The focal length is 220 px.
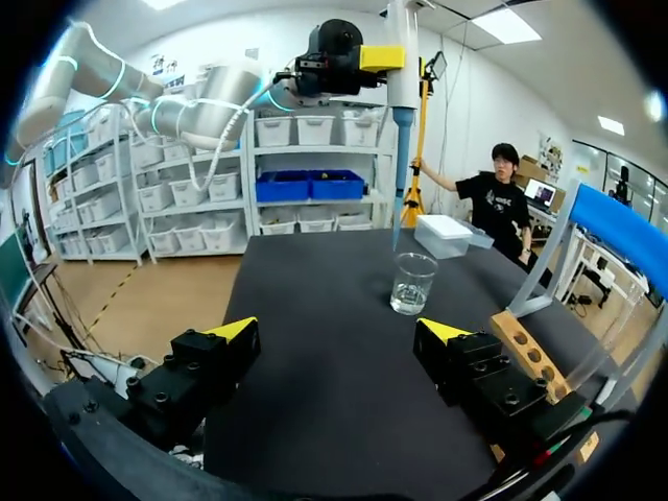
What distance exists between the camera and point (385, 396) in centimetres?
20.3

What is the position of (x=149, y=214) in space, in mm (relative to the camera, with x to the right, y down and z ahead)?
(-1704, -266, 1434)

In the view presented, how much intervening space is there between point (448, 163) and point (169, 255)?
3169mm

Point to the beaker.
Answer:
[412,283]

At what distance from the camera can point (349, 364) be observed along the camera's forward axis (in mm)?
245

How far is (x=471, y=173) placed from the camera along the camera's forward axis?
94.69 inches

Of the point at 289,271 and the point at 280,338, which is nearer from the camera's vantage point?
the point at 280,338

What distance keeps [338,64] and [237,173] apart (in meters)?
1.667

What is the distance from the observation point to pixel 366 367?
0.241 m

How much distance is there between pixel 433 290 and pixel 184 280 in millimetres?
1870

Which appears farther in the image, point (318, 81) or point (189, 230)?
point (189, 230)

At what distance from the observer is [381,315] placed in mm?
327

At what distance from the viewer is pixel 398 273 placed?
1.029 ft

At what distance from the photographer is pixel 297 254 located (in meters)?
0.494

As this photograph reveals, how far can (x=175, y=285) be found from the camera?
143.2 cm

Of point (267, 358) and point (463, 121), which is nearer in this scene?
point (267, 358)

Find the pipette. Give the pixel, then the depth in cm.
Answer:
(402, 73), 14.3 cm

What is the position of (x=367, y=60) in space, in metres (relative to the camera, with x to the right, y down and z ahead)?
(0.026, -0.164, 0.145)

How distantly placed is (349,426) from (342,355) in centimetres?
10.0
